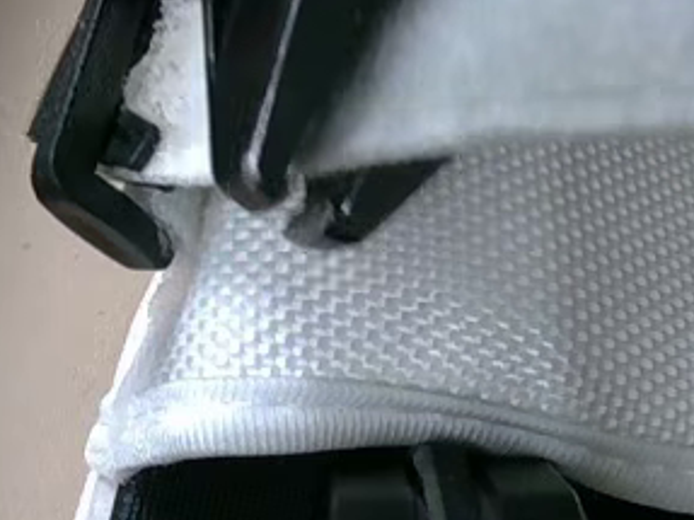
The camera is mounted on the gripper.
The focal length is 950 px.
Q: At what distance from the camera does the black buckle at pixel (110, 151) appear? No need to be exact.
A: 78 mm.
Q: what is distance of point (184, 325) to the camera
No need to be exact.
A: 85 mm.
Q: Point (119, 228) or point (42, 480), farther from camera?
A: Point (42, 480).
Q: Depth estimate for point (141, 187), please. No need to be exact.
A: 79 mm.
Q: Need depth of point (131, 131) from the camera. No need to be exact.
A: 78 mm.
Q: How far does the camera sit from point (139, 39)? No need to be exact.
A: 82 mm.
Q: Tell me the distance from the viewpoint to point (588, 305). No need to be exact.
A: 90 mm.
